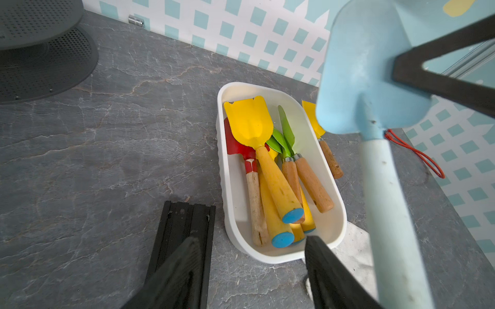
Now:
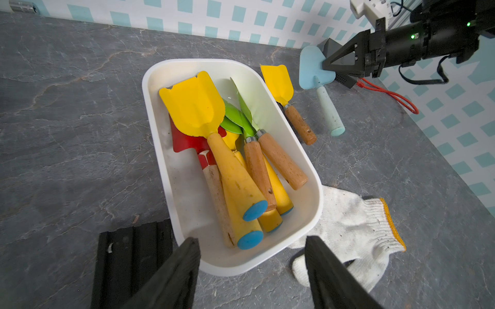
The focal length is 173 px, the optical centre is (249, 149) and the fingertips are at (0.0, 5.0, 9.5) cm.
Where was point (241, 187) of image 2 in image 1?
[285, 193]
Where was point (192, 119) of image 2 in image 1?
[245, 131]
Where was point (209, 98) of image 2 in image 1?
[260, 118]
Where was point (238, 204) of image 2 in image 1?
[278, 207]
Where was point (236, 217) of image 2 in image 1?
[274, 217]
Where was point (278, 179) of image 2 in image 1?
[306, 200]
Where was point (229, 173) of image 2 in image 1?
[274, 180]
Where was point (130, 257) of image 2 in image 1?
[183, 227]
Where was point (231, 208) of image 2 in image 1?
[269, 210]
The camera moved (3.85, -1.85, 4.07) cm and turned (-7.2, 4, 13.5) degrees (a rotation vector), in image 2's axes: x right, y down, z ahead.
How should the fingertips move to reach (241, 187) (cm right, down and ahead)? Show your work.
In image 1: (285, 193)
Lens distortion: small
With the camera's turn undone = (285, 193) rotated by (7.2, -4, -13.5) degrees = (278, 162)
Parallax in x = 278 − 241 = 37 px
Pixels from centre = 278 − 249 = 29 px
Depth = (focal length × move right − pixels from centre × move ahead) ÷ parallax = (173 × 3.85 − 29 × 4.07) ÷ 37 = (666.05 − 118.03) ÷ 37 = 548.02 ÷ 37 = 14.8 cm
Right of the camera ≈ -0.7 cm
Down from the camera ≈ 3.0 cm
From the fingertips = (right, down, depth) − fingertips = (-0.7, 3.0, 14.8) − (0.0, 5.0, 9.5) = (-0.7, -2.0, 5.3) cm
Between the fingers? no
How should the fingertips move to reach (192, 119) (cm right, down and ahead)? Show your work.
In image 1: (245, 131)
Lens distortion: small
With the camera's turn undone = (245, 131) rotated by (7.2, -4, -13.5) degrees = (226, 112)
Parallax in x = 226 − 192 = 34 px
Pixels from centre = 226 − 249 = -23 px
Depth = (focal length × move right − pixels from centre × move ahead) ÷ parallax = (173 × 3.85 − (-23) × 4.07) ÷ 34 = (666.05 − (-93.61)) ÷ 34 = 759.66 ÷ 34 = 22.3 cm
Right of the camera ≈ -7.4 cm
Down from the camera ≈ -3.6 cm
From the fingertips = (right, down, depth) − fingertips = (-7.4, -3.6, 22.3) − (0.0, 5.0, 9.5) = (-7.4, -8.6, 12.8) cm
Between the fingers? no
